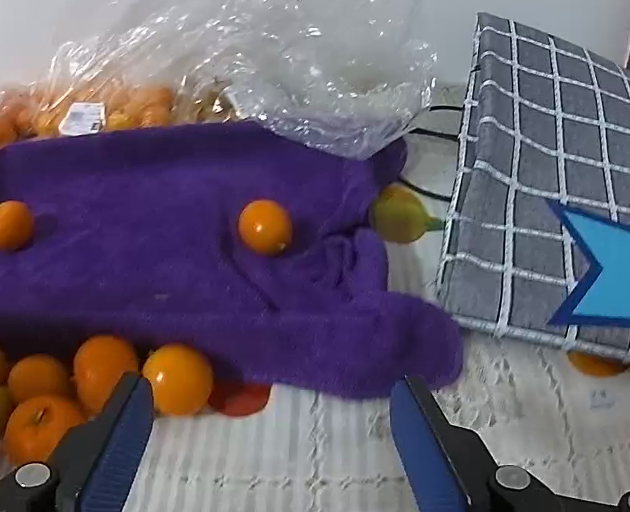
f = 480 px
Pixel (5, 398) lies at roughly 20 cm from the camera.
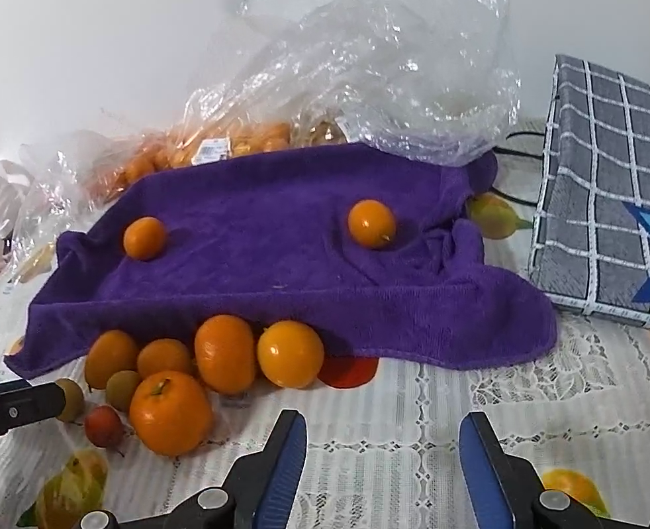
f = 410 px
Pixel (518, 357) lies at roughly 18 cm from the camera.
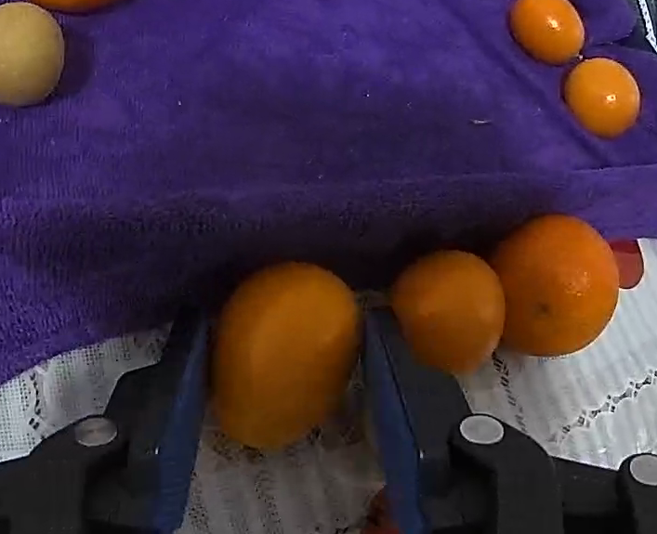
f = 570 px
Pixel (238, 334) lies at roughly 11 cm from the camera.
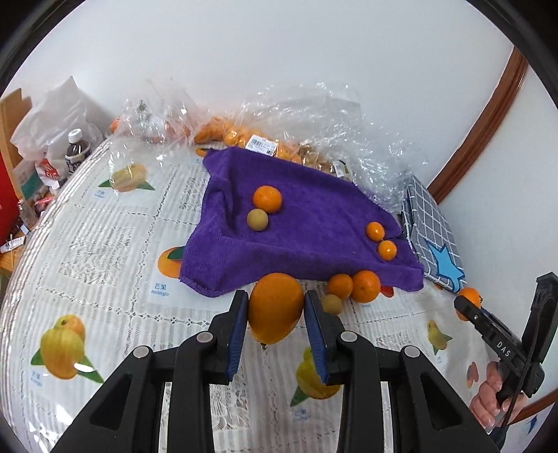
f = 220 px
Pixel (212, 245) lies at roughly 20 cm from the camera.
